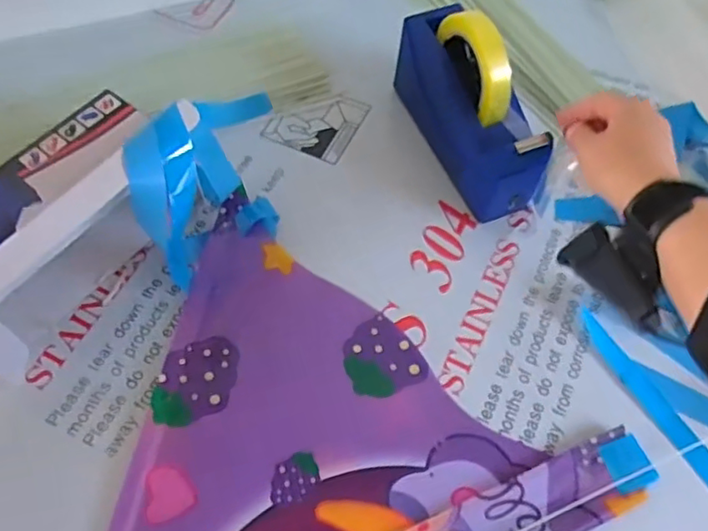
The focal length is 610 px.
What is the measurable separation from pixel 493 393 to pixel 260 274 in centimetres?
23.3

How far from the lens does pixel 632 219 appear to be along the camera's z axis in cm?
38.6

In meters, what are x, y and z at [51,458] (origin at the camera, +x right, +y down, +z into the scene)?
(-0.239, 0.153, 0.485)

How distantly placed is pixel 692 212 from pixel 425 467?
27.1 centimetres

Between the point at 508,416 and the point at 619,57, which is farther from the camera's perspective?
the point at 619,57

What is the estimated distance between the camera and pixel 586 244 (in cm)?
41.1

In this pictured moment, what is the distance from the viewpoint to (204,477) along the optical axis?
1.561ft

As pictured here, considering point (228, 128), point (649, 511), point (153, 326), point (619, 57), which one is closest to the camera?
point (649, 511)

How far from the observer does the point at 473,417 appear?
506mm

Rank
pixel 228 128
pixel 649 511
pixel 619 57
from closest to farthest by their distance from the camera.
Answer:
pixel 649 511
pixel 228 128
pixel 619 57

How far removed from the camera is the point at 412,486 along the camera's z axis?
477 millimetres

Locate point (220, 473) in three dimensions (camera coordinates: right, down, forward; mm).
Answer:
(-104, 163, 478)

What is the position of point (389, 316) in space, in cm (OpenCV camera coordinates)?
(3.2, 4.6, 55.0)

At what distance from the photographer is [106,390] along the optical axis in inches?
20.43

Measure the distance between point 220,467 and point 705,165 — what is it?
0.550 m

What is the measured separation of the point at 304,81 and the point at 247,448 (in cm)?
41.3

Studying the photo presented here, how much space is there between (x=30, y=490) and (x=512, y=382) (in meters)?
0.395

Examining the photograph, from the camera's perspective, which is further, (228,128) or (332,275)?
(228,128)

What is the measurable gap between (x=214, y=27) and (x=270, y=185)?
0.276 metres

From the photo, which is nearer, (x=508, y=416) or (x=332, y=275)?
(x=508, y=416)

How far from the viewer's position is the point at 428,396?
1.684 ft

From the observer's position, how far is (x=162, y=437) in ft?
1.605

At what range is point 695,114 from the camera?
0.660 m
